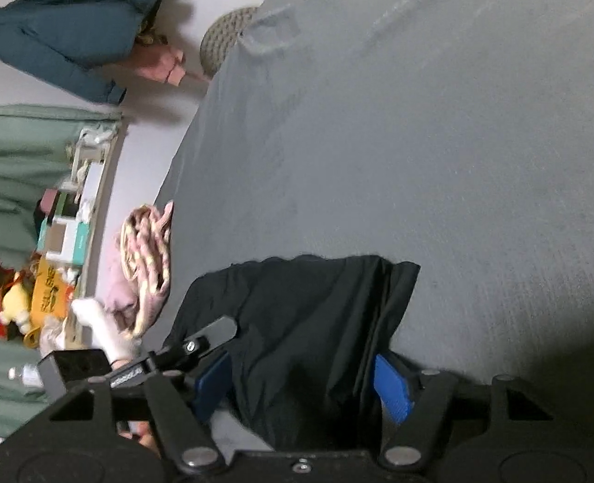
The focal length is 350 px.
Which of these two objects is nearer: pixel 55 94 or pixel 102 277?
pixel 102 277

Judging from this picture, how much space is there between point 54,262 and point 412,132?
109.1 centimetres

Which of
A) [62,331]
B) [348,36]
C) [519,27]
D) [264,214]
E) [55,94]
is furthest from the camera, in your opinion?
[55,94]

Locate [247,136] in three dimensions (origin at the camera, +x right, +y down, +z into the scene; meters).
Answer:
(-0.043, -0.091, 0.288)

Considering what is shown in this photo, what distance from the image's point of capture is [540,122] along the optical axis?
8.7cm

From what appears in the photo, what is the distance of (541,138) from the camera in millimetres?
87

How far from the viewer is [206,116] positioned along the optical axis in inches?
16.46

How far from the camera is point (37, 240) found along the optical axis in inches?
49.25

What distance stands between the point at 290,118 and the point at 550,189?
180 millimetres

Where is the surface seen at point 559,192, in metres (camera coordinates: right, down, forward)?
(0.077, -0.017, 0.080)

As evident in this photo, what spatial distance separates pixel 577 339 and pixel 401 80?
130mm

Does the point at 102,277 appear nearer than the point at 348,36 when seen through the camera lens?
No

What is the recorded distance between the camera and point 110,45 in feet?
2.801

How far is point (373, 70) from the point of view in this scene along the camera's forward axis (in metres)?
0.164

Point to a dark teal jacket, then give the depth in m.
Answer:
[63,33], 0.772 m

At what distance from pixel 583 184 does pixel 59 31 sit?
128.8 cm

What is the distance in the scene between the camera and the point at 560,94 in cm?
8.1

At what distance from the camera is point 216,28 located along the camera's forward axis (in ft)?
4.008
